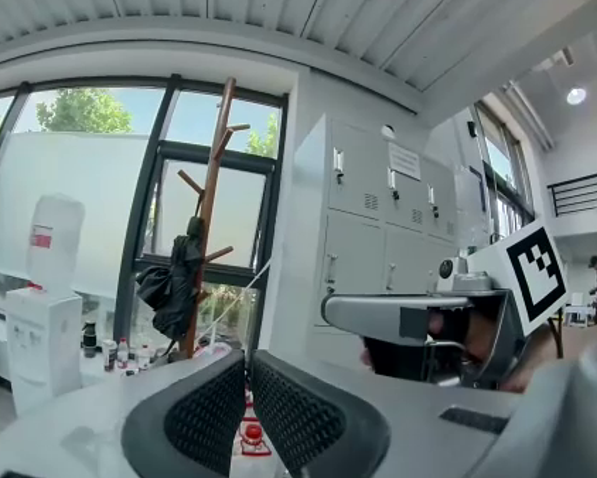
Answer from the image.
depth of the stand seen at (210,198) (cm) ... 51
point (64,102)–the stand seen at (210,198) distance (cm) ... 208
point (181,95) camera depth (cm) ... 138
camera depth of point (272,262) (cm) ... 136
spatial distance point (269,74) to point (272,262) (cm) ... 141
